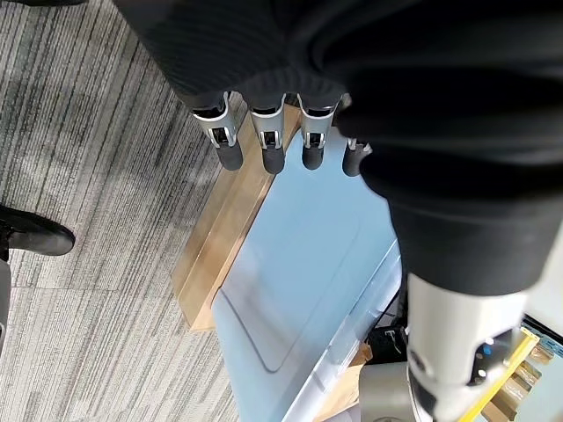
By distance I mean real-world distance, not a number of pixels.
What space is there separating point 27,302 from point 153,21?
0.783 meters

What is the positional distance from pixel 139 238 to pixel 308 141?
0.624 meters

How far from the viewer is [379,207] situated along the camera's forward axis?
32.7 cm

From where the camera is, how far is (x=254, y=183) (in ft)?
1.853

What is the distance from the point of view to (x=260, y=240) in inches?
20.30

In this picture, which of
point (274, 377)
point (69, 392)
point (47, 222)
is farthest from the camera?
point (69, 392)

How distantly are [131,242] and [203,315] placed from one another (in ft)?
0.821

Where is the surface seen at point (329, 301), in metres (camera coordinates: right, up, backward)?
(0.052, -0.092, -0.341)

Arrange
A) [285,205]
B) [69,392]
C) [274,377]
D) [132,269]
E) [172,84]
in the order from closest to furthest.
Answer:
[172,84], [274,377], [285,205], [132,269], [69,392]

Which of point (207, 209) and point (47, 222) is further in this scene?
point (207, 209)

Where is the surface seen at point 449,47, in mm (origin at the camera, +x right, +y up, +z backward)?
(26, 29, -44)

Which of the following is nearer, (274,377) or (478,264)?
(478,264)

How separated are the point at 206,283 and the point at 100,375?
50.6cm

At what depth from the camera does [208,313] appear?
0.606m

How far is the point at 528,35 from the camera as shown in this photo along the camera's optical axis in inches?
1.53

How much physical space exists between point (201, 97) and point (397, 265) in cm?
24.4

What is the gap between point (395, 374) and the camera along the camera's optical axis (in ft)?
0.755

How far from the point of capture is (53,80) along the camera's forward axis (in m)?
0.456

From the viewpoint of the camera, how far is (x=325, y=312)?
34.1cm

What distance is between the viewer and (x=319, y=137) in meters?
0.160

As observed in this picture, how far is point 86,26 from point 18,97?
0.523ft

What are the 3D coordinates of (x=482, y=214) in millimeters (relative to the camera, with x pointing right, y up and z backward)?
(38, 3, -54)

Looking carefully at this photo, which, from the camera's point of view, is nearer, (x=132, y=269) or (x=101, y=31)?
(x=101, y=31)
